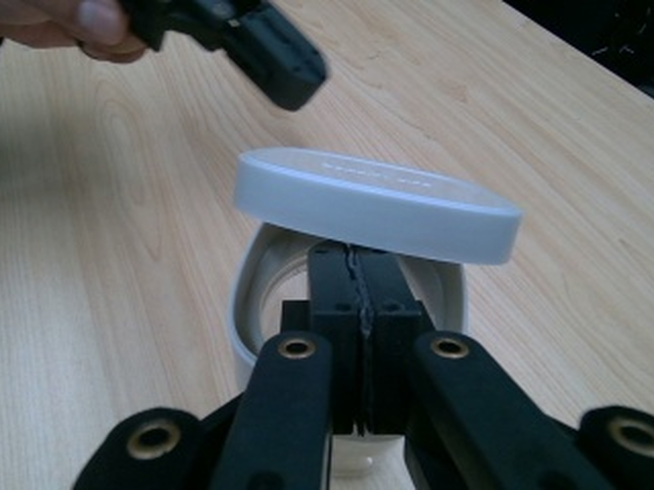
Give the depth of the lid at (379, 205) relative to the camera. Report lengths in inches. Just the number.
3.7
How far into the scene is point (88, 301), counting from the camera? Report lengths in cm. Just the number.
24.6
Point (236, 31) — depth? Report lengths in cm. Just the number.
17.8
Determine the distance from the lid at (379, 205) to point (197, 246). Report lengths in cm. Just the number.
20.7
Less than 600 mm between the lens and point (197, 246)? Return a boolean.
true
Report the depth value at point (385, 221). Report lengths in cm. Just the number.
9.5
